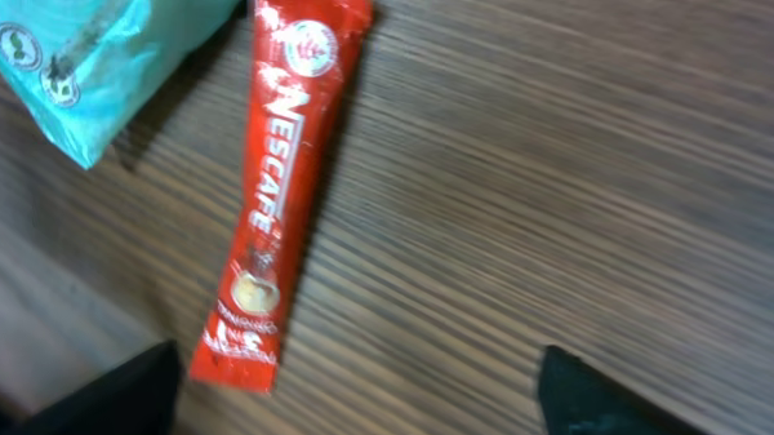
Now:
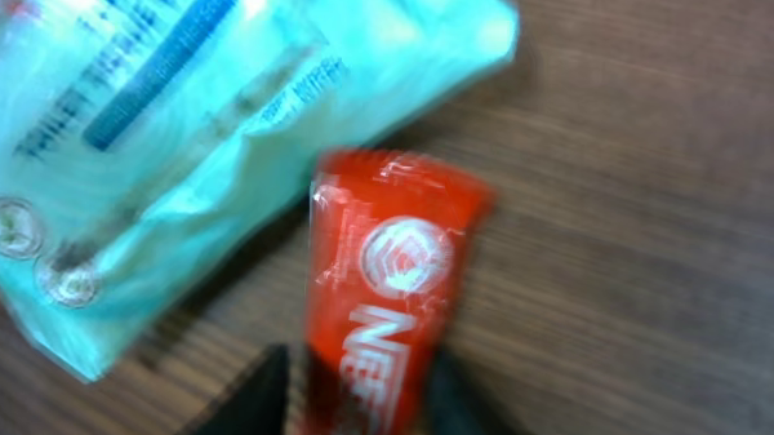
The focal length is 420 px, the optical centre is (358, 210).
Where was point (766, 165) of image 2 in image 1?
[507, 0]
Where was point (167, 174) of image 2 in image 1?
[111, 8]
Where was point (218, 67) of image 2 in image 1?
out of view
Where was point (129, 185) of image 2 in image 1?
[88, 16]
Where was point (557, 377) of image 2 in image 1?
[379, 161]
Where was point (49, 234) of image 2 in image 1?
[43, 53]
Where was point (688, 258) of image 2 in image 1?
[458, 72]
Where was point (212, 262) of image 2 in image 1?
[152, 79]
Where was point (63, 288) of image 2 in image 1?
[59, 93]
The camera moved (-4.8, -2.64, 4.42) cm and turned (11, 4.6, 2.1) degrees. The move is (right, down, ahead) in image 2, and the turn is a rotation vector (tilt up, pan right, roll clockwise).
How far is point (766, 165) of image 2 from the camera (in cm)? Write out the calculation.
Same point in image 1: (507, 0)
Lens distortion: small
Corrected for the turn = (507, 0) rotated by (-11, -4.6, -2.1) degrees = (455, 92)
Disparity in x = 455 - 766 = -311 px
Pixels from centre = 455 - 358 = 97 px
Depth = (focal length · move right - pixels from centre · move ahead) / disparity = (420 · (-4.8) - 97 · 4.42) / (-311) = (-2016 - 428.74) / (-311) = -2444.74 / (-311) = 7.9 cm
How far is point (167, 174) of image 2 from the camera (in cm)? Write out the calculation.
Same point in image 1: (111, 8)
Lens distortion: small
Corrected for the turn = (111, 8) rotated by (-11, -4.6, -2.1) degrees = (77, 102)
Disparity in x = 77 - 167 = -90 px
Pixels from centre = 77 - 358 = -281 px
Depth = (focal length · move right - pixels from centre · move ahead) / disparity = (420 · (-4.8) - (-281) · 4.42) / (-90) = (-2016 - (-1242.02)) / (-90) = -773.98 / (-90) = 8.6 cm
